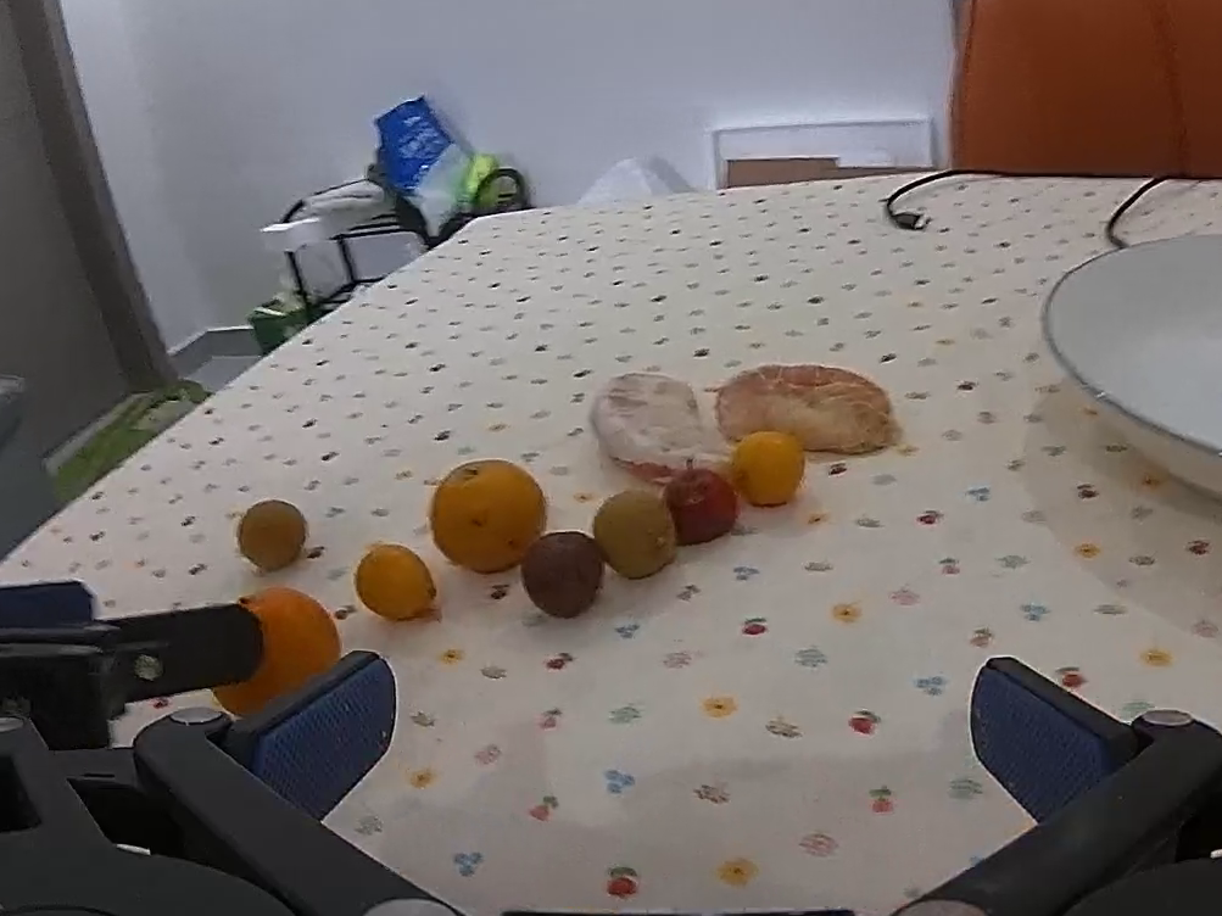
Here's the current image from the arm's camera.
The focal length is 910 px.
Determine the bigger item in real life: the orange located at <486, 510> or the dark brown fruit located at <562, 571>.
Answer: orange
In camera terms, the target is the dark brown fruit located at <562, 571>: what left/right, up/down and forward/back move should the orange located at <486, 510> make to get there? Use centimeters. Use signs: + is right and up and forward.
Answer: 2.7, -1.7, -2.0
